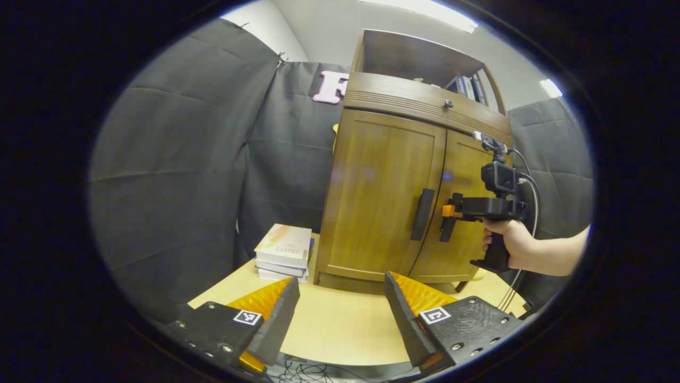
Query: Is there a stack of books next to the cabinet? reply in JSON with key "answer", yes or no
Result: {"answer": "yes"}
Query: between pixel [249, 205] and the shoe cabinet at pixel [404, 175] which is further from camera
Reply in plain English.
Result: Pixel [249, 205] is further away.
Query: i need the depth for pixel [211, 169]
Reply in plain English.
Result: Roughly 643 millimetres from the viewpoint.
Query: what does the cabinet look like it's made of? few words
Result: brown wood
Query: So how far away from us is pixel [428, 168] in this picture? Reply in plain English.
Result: 380 millimetres, roughly.
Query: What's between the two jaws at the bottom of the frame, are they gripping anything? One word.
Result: nothing
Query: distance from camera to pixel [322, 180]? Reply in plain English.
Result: It's 895 millimetres away.
